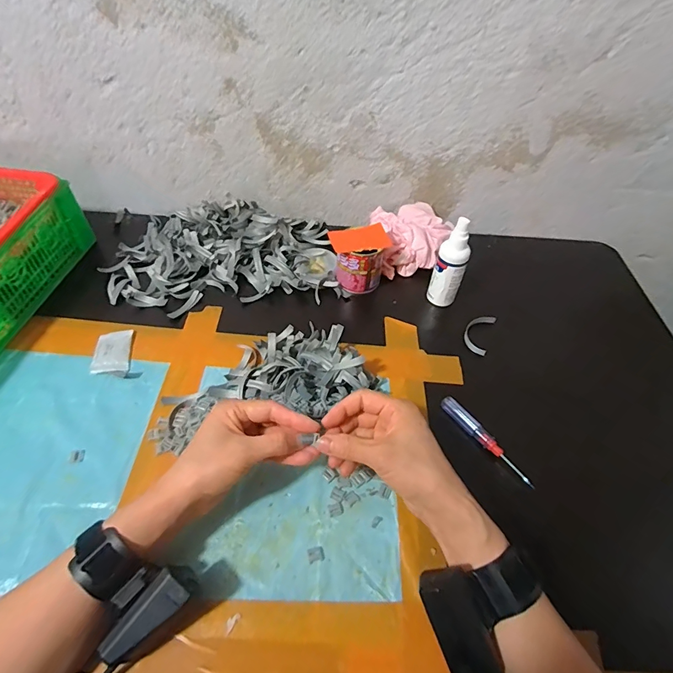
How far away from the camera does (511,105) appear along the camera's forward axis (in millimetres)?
547

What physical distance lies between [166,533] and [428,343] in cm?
36.2

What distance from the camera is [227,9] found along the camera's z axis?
1.588 feet

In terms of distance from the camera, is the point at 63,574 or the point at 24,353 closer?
the point at 63,574

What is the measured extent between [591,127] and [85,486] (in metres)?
0.759

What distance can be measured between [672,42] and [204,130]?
1.998ft

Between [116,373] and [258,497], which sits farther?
[116,373]

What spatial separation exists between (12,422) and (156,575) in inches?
10.16

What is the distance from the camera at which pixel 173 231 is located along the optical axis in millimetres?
642

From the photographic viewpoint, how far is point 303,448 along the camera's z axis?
1.175 ft

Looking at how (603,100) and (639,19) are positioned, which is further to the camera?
(603,100)

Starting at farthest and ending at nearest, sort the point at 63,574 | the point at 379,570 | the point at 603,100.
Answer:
the point at 603,100, the point at 379,570, the point at 63,574

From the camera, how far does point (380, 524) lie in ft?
1.251

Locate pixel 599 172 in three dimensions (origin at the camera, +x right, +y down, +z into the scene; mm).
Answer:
(394, -245, 606)

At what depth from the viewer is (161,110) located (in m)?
0.575

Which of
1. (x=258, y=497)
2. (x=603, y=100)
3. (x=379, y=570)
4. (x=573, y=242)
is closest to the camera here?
(x=379, y=570)

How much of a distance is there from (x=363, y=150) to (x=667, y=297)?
64.9 cm

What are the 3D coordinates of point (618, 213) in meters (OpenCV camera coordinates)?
(0.452, -0.197, 0.650)

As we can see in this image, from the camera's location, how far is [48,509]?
0.372m

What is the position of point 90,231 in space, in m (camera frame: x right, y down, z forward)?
(-0.378, -0.161, 0.623)

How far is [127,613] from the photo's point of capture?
0.961 feet

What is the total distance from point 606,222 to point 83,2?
794 mm

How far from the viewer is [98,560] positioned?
0.292 metres
